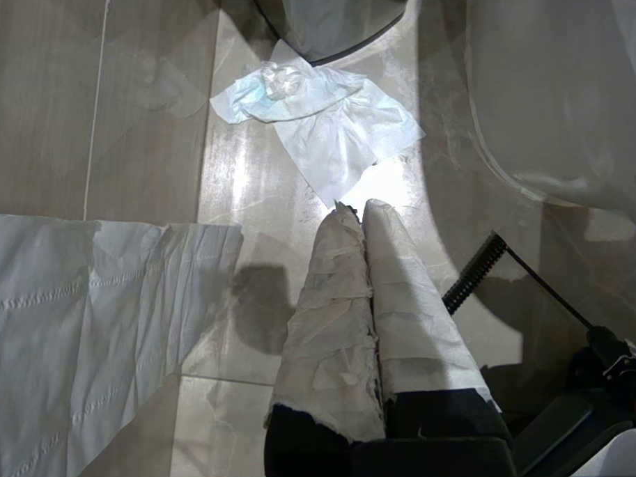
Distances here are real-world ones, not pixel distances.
As the crow flies, the spot at pixel 88,363 to the spot at pixel 6,47 is 19.5 cm.
As far as I can tell, the spot at pixel 47,147 is 29.8 cm from the camera.
Of the pair the spot at pixel 386,130 and the spot at pixel 6,47, the one farther out is the spot at pixel 386,130.
Along the optical axis, the spot at pixel 89,100 is offset behind the spot at pixel 88,363 by 16.1 cm.
Relative to the spot at pixel 43,463, the spot at pixel 363,80 is further back by 47.1 cm.
Taking depth into account, the spot at pixel 363,80 and the spot at pixel 43,463 are 57.7 cm apart.
The distance from the spot at pixel 47,147 to the spot at pixel 386,130 is 43.4 cm.
